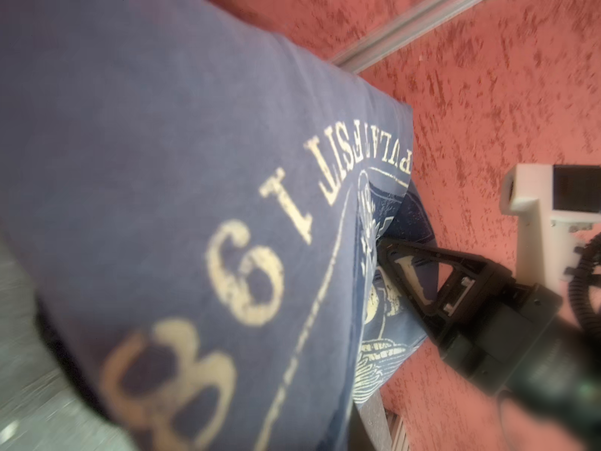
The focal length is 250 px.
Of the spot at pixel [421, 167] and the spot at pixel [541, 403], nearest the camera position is the spot at pixel [541, 403].
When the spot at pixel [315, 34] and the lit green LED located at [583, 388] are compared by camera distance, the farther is the spot at pixel [315, 34].
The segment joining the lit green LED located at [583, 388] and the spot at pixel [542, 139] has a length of 37.2 cm.
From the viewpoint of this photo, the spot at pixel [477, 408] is 49.0 cm away.
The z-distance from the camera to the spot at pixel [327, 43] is 42.8 cm.
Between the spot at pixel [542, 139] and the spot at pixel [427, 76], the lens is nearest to the spot at pixel [542, 139].
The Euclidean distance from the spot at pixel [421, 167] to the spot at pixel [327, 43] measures 26.4 cm.
